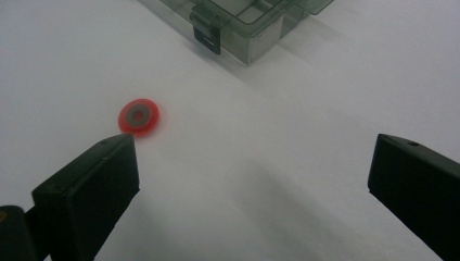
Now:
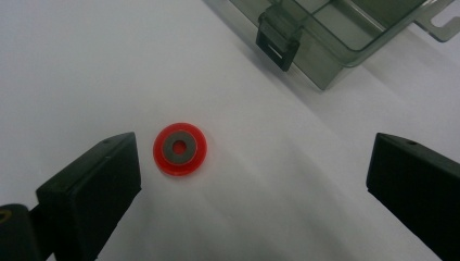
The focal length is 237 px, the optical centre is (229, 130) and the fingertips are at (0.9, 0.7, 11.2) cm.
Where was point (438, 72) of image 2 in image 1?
[335, 43]
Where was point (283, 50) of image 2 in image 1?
[210, 36]
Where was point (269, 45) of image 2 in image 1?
[204, 37]
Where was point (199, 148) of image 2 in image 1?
[152, 115]
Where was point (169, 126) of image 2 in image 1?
[131, 102]
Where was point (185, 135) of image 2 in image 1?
[142, 107]
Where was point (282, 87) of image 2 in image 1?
[219, 68]
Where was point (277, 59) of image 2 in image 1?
[211, 46]
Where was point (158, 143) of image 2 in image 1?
[122, 114]
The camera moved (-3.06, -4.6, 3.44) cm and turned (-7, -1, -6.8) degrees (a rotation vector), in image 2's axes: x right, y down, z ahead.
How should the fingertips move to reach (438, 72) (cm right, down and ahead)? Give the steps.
Same point in image 1: (335, 43)
Lens distortion: small
With the camera's turn undone = (335, 43) rotated by (7, 1, 6.8) degrees = (358, 22)
Parallax in x = 358 - 438 = -80 px
Pixels from centre = 358 - 229 = 129 px
Depth = (focal length * move right - pixels from centre * move ahead) / parallax = (237 * (-3.06) - 129 * 3.44) / (-80) = (-725.22 - 443.76) / (-80) = -1168.98 / (-80) = 14.6 cm
Right of the camera = (x - centre x) * depth / focal length = (438 - 229) * 14.6 / 237 = 12.9 cm
Down from the camera = (y - centre y) * depth / focal length = (72 - 130) * 14.6 / 237 = -3.6 cm
Offset = (right, down, depth) - fingertips = (12.9, -3.6, 14.6) - (0.9, 0.7, 11.2) = (12.0, -4.3, 3.4) cm
If I closed now, would that point be between the fingertips? no
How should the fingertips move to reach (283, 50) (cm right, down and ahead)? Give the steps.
Same point in image 1: (210, 36)
Lens distortion: small
With the camera's turn undone = (210, 36) rotated by (7, 1, 6.8) degrees = (227, -1)
Parallax in x = 227 - 283 = -56 px
Pixels from centre = 227 - 229 = -2 px
Depth = (focal length * move right - pixels from centre * move ahead) / parallax = (237 * (-3.06) - (-2) * 3.44) / (-56) = (-725.22 - (-6.88)) / (-56) = -718.34 / (-56) = 12.8 cm
Right of the camera = (x - centre x) * depth / focal length = (283 - 229) * 12.8 / 237 = 2.9 cm
Down from the camera = (y - centre y) * depth / focal length = (50 - 130) * 12.8 / 237 = -4.3 cm
Offset = (right, down, depth) - fingertips = (2.9, -4.3, 12.8) - (0.9, 0.7, 11.2) = (2.0, -5.0, 1.6) cm
If I closed now, would that point be between the fingertips? no
